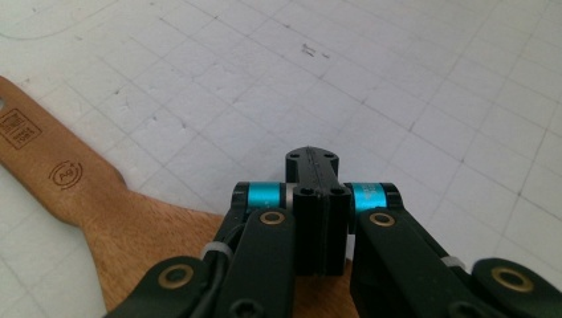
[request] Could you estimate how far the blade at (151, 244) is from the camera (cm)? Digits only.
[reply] 9.5
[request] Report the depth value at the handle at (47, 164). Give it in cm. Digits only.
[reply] 11.3
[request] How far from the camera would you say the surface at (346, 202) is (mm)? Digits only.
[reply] 70
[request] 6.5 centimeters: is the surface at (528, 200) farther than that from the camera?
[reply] Yes
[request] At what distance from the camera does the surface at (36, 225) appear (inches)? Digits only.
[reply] 4.2
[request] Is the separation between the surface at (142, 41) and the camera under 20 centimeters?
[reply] Yes
